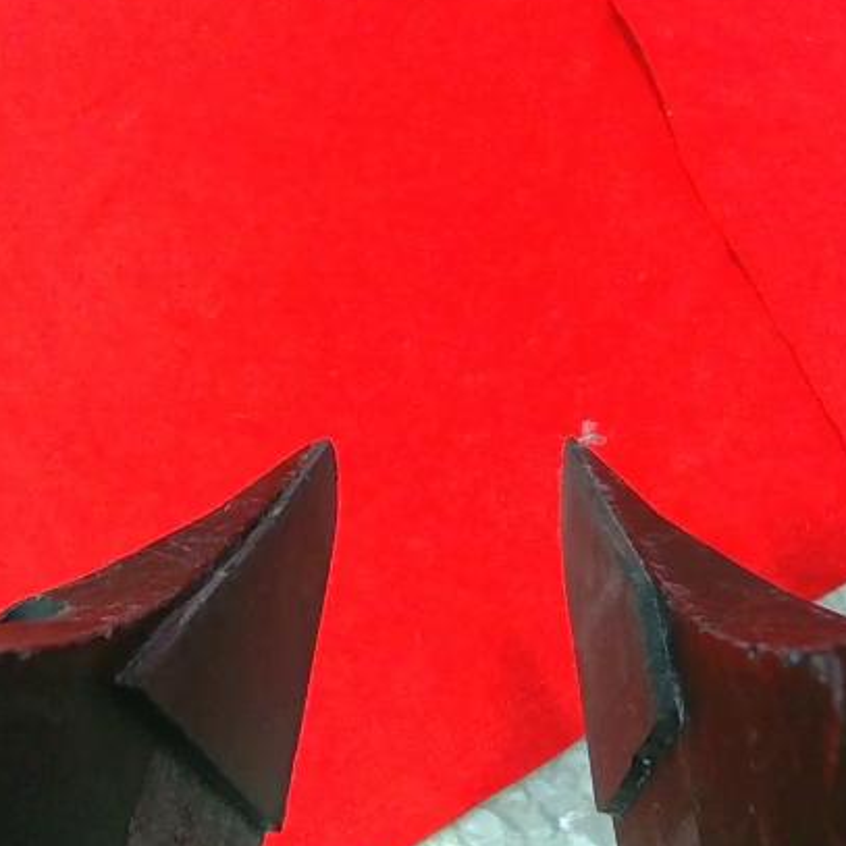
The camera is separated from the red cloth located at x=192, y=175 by 253 millimeters.
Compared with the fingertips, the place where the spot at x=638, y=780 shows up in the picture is lower.
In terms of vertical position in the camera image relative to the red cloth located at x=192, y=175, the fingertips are further down.
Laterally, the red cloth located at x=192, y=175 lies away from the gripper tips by 83 millimeters to the left.
